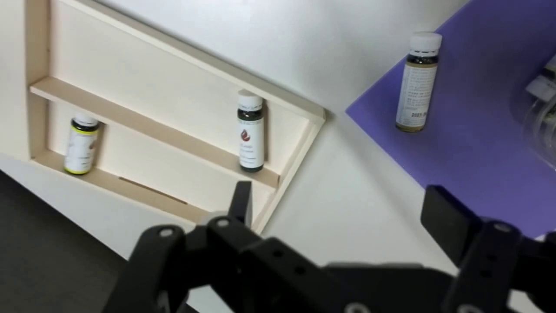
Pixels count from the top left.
- Would taping a card over the left half of the image leave the tray seen at (165, 91) mostly uncovered?
- no
- Pushed sideways the short way to the frame's border, which border does the tray seen at (165, 91) hit, left or right?
- left
